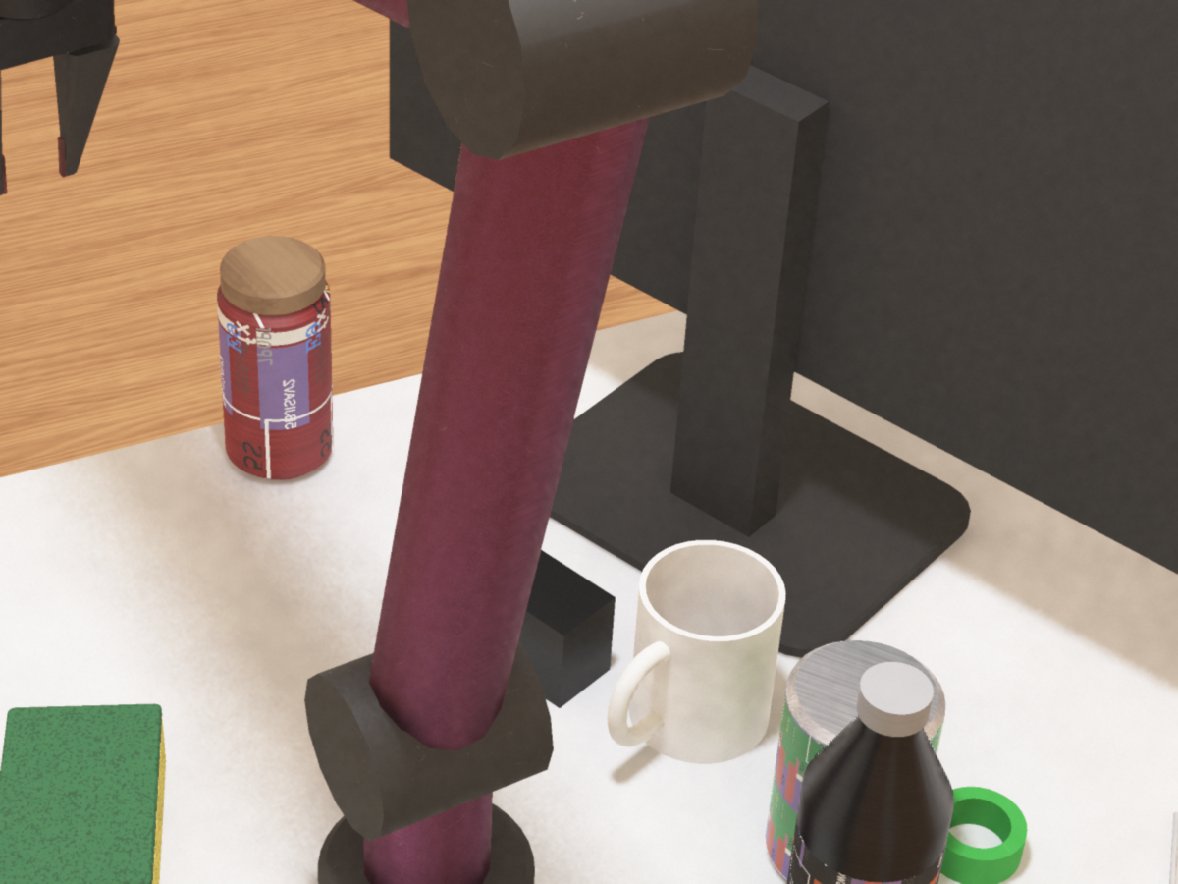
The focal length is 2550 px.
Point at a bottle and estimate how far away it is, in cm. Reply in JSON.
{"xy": [876, 792], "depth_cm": 105.0}
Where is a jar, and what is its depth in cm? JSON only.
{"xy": [276, 357], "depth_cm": 137.0}
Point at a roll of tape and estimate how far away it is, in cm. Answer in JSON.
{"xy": [994, 819], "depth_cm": 125.3}
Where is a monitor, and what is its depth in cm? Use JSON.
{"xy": [894, 282], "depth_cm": 127.5}
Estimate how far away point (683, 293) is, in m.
1.380
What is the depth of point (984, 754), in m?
1.298
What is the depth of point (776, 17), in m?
1.241
